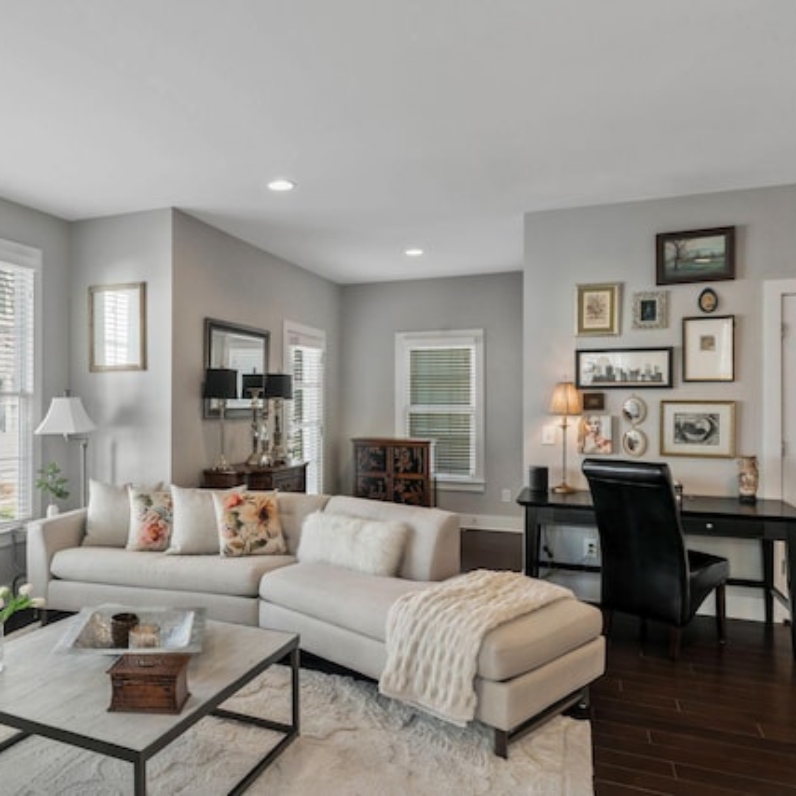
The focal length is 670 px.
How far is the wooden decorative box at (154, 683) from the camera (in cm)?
208.4
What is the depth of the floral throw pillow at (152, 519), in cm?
410.9
